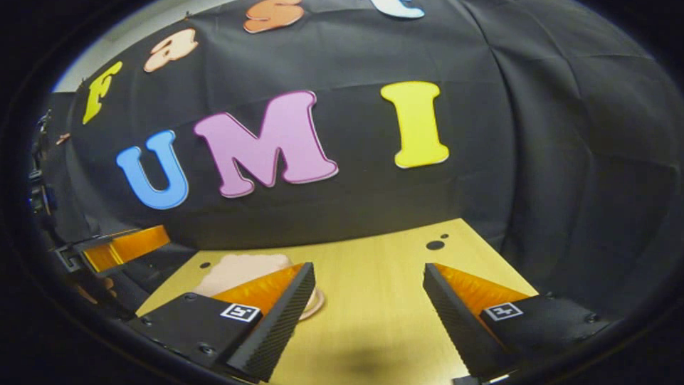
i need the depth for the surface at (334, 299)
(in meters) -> 0.456 m
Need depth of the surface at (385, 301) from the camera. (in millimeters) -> 423 mm
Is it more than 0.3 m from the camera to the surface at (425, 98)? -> yes
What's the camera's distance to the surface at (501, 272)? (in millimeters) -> 381 mm
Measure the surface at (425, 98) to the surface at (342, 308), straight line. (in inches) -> 25.2 in
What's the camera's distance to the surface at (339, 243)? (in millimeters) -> 704 mm
